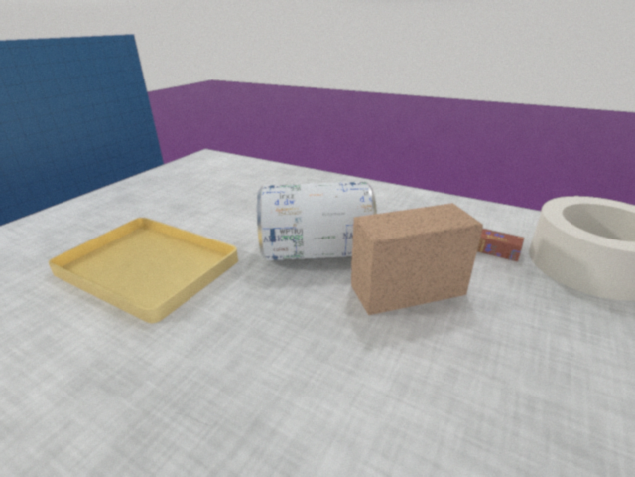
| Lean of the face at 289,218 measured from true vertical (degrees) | 33 |
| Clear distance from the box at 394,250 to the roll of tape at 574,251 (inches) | 3.5 |
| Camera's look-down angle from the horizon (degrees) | 30 |
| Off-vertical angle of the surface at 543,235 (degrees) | 0 |
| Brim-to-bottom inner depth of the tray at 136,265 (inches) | 0.5 |
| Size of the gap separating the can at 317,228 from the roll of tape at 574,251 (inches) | 6.2 |
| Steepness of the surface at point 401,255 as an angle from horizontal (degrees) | 90 |
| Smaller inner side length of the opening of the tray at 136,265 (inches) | 4.2 |
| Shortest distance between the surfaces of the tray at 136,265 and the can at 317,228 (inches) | 1.0 |
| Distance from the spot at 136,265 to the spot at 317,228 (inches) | 7.4 |
